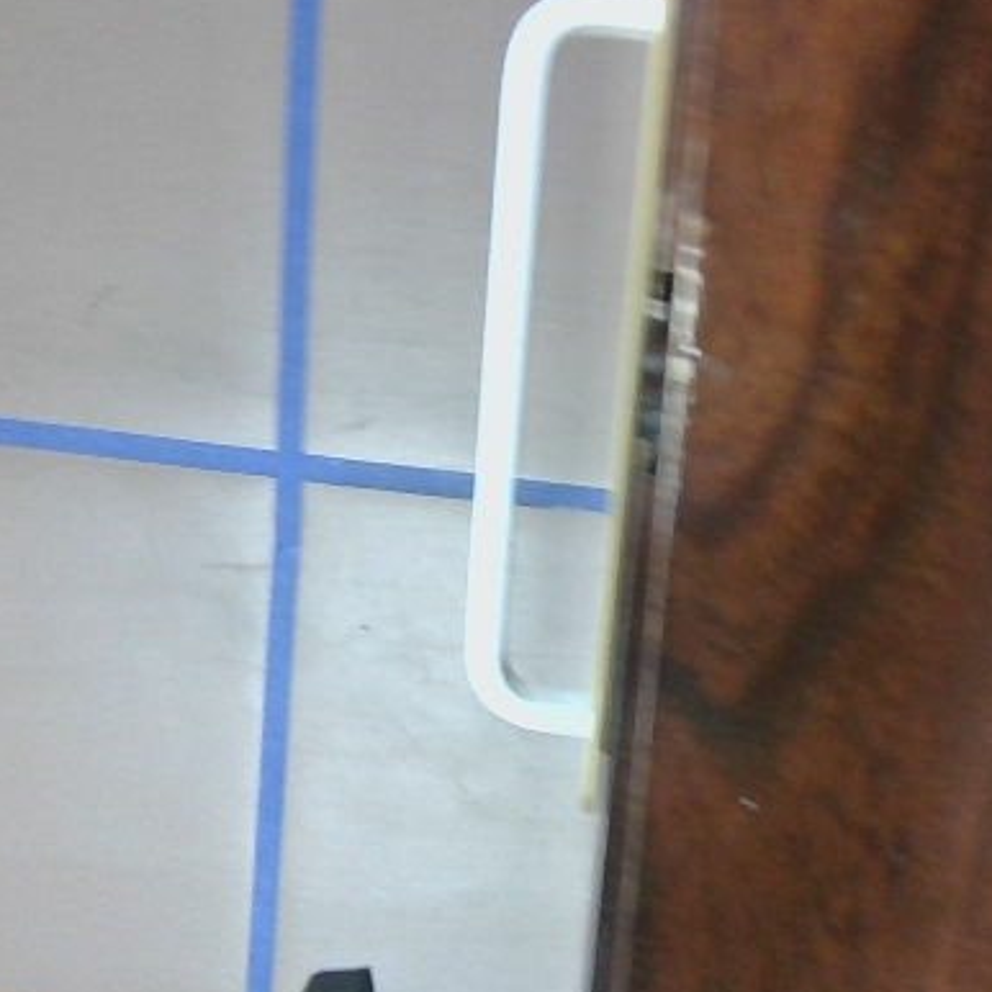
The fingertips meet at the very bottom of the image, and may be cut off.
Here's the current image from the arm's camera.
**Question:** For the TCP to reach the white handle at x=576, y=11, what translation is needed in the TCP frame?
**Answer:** 3.6 cm left, then 21.5 cm up, then 27.0 cm forward

